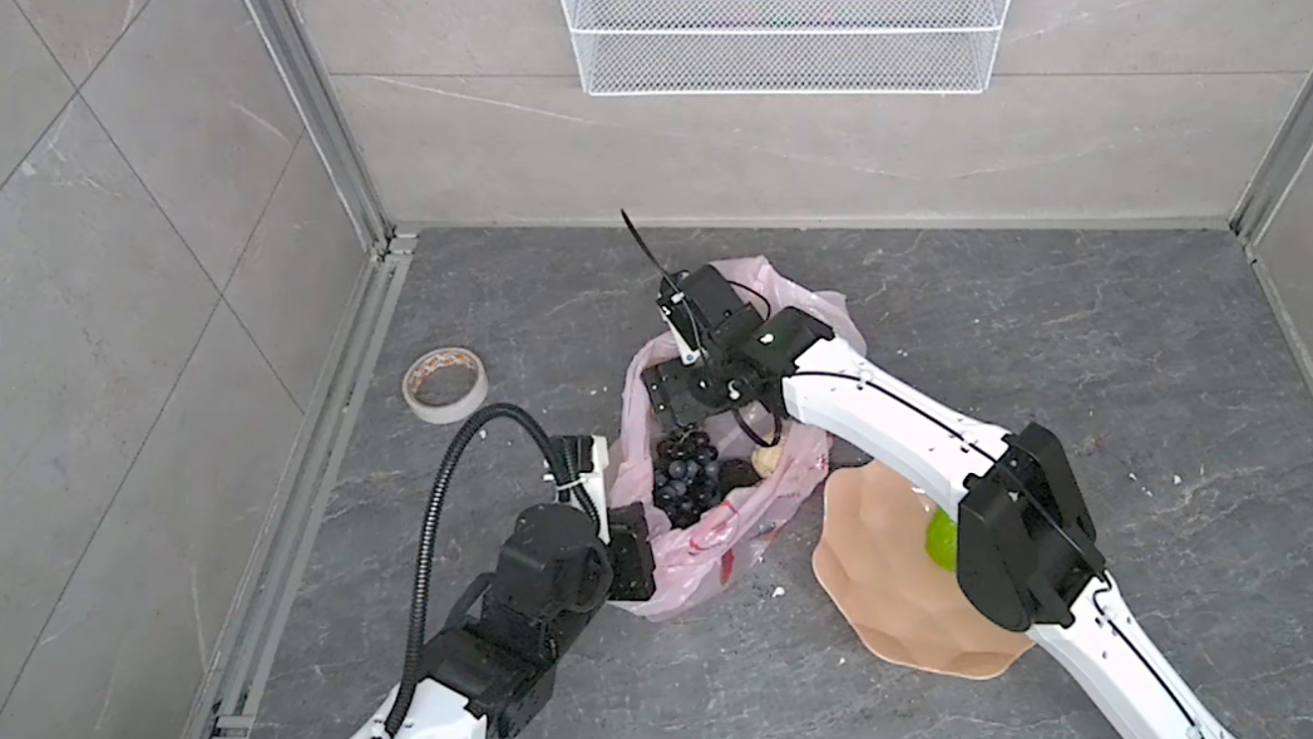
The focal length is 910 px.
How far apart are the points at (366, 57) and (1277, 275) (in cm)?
119.4
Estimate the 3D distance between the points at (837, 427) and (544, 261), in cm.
61.1
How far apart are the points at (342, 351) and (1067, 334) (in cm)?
91.0
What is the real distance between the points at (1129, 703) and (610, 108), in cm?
83.2
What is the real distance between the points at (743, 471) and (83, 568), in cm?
57.4
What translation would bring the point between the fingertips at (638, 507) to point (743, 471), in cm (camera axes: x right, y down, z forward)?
9.5, -1.7, 9.5
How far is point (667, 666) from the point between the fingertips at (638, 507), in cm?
15.5
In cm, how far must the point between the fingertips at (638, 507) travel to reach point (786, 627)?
18.9
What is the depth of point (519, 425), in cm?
67.8
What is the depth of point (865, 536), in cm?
92.9
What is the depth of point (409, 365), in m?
1.06
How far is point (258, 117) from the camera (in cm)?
98.7
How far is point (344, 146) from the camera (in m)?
1.14
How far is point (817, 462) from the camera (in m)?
0.89
